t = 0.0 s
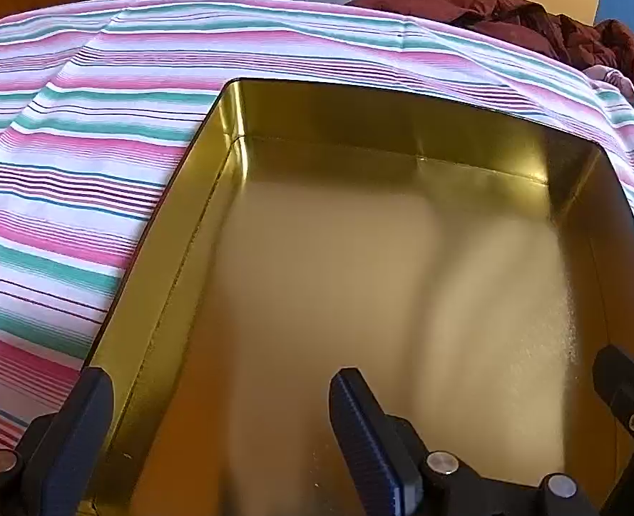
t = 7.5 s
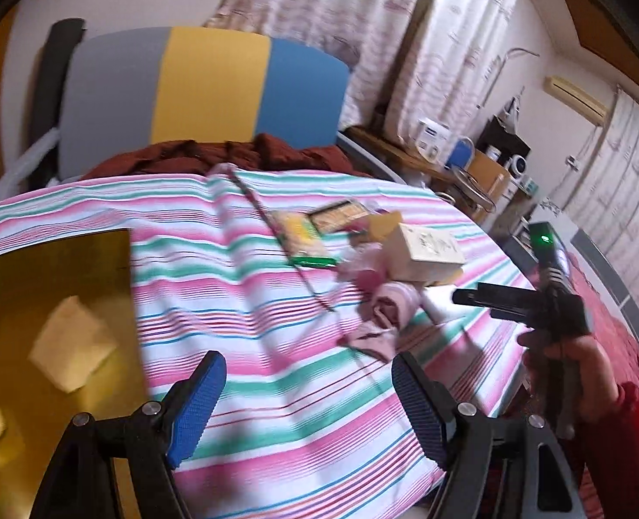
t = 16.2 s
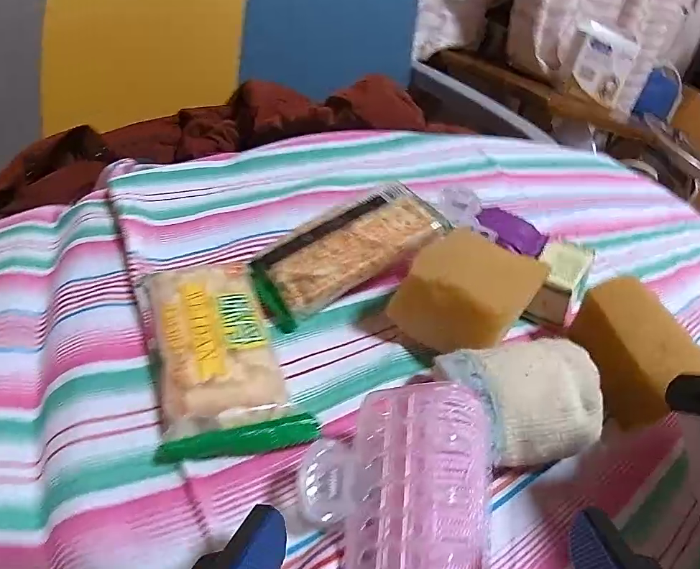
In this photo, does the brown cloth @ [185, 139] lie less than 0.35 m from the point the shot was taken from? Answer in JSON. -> {"estimate": false}
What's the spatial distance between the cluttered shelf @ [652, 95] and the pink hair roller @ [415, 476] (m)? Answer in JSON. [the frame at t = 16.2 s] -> {"estimate_m": 2.004}
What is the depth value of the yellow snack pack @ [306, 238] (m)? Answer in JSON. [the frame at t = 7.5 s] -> {"estimate_m": 0.336}
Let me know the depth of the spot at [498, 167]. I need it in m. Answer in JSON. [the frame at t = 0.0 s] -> {"estimate_m": 0.296}
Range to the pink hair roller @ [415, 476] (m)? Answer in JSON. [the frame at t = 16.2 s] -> {"estimate_m": 0.124}
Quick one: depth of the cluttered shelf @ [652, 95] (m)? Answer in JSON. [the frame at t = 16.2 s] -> {"estimate_m": 1.439}
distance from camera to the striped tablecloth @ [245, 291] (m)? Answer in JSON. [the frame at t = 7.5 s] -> {"estimate_m": 0.272}
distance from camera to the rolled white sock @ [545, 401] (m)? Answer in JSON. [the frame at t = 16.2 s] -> {"estimate_m": 0.152}
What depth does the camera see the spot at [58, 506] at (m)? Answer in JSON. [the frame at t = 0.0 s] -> {"estimate_m": 0.063}
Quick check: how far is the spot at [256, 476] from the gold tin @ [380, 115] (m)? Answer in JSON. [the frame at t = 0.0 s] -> {"estimate_m": 0.228}
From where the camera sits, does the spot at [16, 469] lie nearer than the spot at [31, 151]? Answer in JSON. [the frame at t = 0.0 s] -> {"estimate": true}
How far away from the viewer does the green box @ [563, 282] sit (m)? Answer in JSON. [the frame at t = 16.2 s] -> {"estimate_m": 0.236}
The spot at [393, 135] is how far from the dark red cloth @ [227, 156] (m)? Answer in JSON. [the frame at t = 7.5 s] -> {"estimate_m": 0.825}
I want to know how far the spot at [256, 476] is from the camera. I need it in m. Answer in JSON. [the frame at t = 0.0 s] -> {"estimate_m": 0.183}
